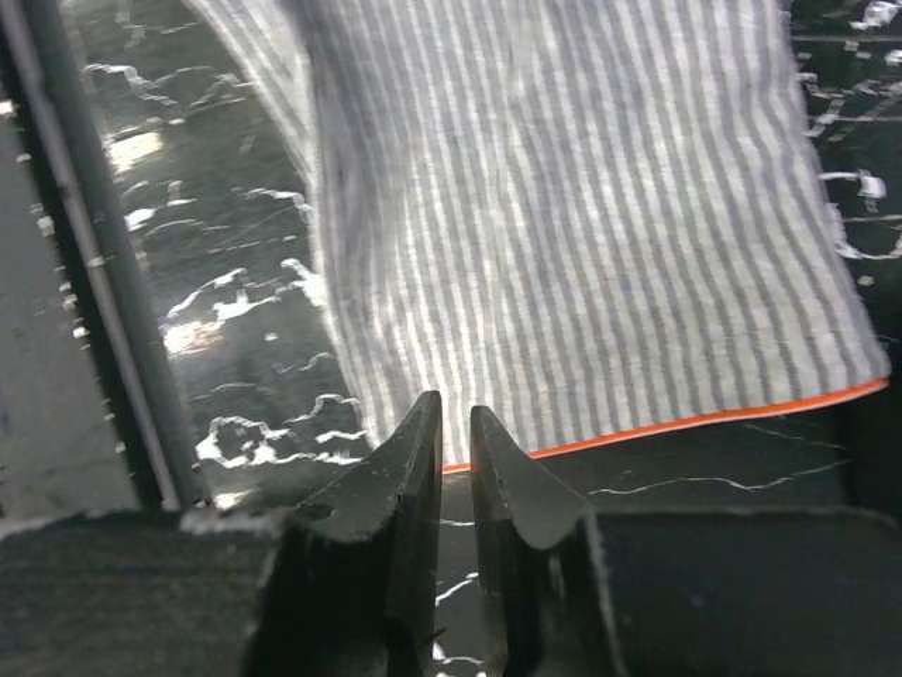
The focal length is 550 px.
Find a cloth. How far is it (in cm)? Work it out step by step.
Pixel: (574, 224)
Endpoints: (311, 236), (812, 149)
Size in the image = √((812 − 311)² + (236 − 149)²) = 508 px
Physical size ≈ 15.1 cm
Distance = focal length × physical size ÷ size in the image = 550 × 15.1 ÷ 508 = 16.3 cm
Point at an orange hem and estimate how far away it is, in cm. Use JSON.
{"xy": [799, 405], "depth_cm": 15.1}
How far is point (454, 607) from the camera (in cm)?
23.5
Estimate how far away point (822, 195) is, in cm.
15.5
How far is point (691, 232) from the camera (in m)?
0.164
